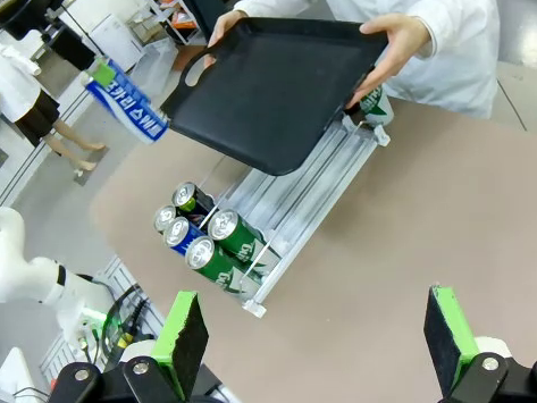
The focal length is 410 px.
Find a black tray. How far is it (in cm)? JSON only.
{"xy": [284, 77], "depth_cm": 65.5}
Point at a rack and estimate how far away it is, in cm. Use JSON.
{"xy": [286, 208], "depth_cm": 72.9}
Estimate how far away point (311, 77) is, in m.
0.623
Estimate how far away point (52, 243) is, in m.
2.753
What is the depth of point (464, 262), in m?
0.544
